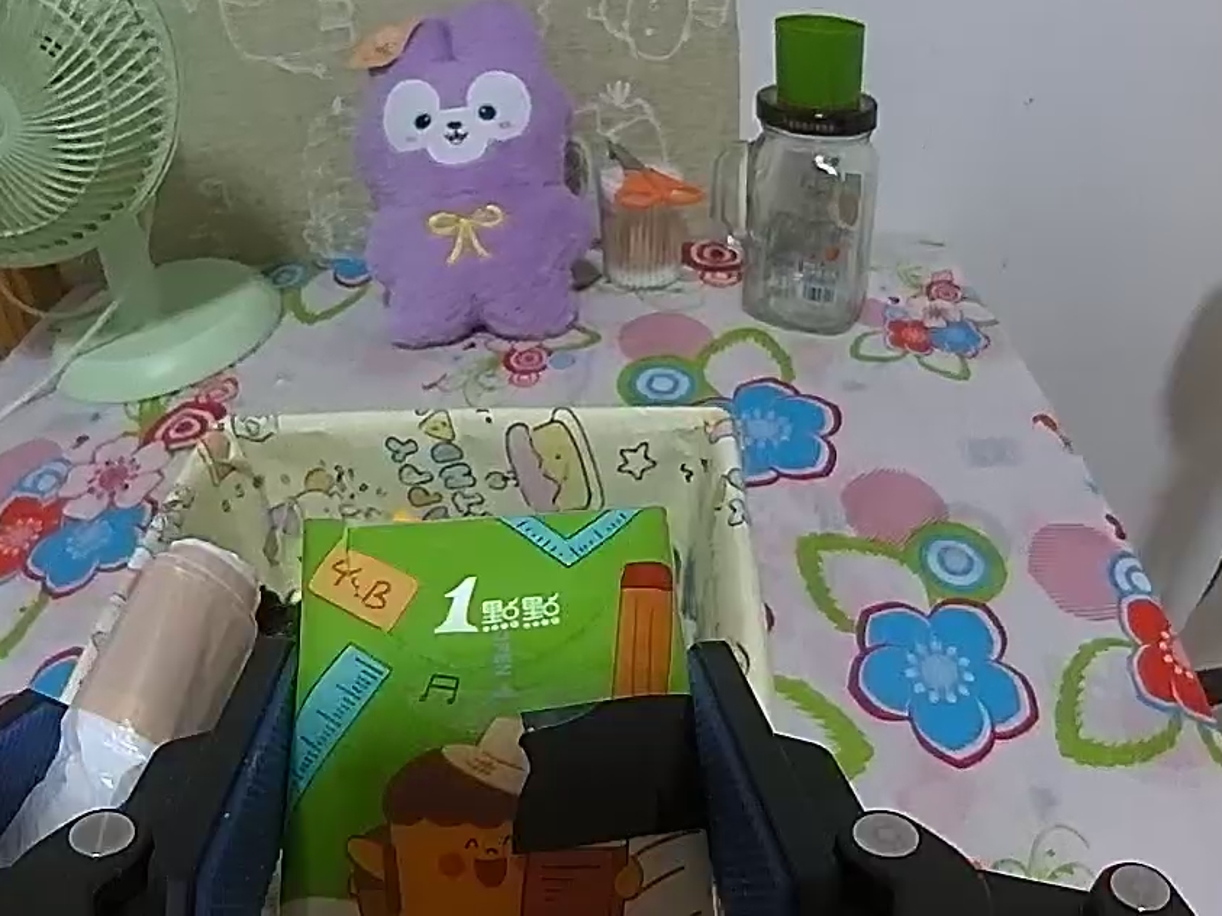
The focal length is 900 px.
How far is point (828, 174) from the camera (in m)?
0.462
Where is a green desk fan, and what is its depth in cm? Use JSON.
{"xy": [3, 61], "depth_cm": 37.2}
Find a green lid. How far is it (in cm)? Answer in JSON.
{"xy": [816, 48], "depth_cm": 43.0}
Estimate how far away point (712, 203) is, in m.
0.608
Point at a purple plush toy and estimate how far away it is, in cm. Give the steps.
Position in the image: (479, 231)
Opposite edges: (366, 185), (563, 164)
Span in the image = sqrt((563 - 366)^2 + (185 - 164)^2) = 198 px
True span: about 12.2 cm
Depth = focal length * true span / span in the image = 900 * 12.2 / 198 = 55.5 cm
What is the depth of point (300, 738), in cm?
10.3
